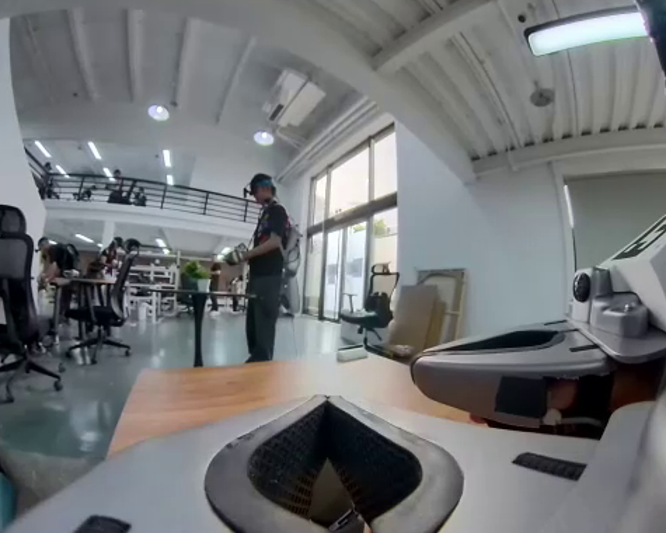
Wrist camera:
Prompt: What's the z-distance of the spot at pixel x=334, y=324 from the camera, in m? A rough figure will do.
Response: About 4.9 m from the camera.

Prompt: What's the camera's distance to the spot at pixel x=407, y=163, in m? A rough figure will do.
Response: 3.5 m from the camera.

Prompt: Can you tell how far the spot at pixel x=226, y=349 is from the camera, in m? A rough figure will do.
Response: The depth is 2.3 m.

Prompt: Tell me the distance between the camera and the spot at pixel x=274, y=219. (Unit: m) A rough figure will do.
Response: I'd say 1.7 m.

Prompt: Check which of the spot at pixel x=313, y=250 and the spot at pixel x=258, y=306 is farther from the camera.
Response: The spot at pixel x=313, y=250, it's more distant.

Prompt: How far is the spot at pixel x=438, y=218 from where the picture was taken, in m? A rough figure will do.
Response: Maybe 2.9 m.

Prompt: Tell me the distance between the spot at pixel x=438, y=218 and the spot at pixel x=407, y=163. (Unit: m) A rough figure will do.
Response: They're about 1.2 m apart.

